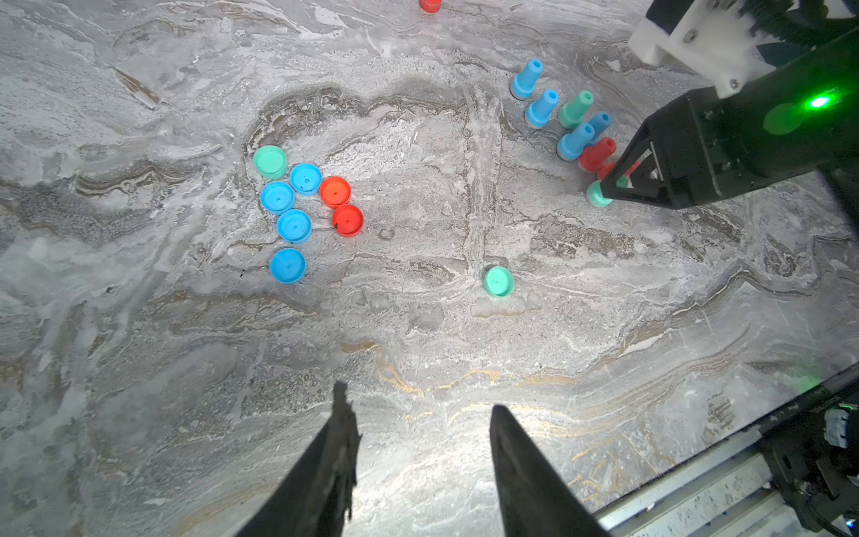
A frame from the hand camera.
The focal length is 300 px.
Query: Going 270 millimeters along the direction the fingers point: short of the green cap at (270, 157) still? Reply YES or NO.
Result: NO.
Query: Going 330 millimeters along the direction the fingers point: short of the blue cap at (287, 265) still? Reply YES or NO.
Result: NO.
Query: Going 72 millimeters along the direction the fingers point: short of the small red cap at (347, 219) still? Reply YES or NO.
Result: YES.
Query: The green cap at (270, 157) is the target. How far do I shift sideways and vertically to align in mm? Roughly is fine.
Result: Left by 131 millimeters / up by 39 millimeters.
Query: Which side of the fingers is the small red cap at (347, 219) on, and how far over in mm? Roughly is fine.
Result: Left by 64 millimeters.
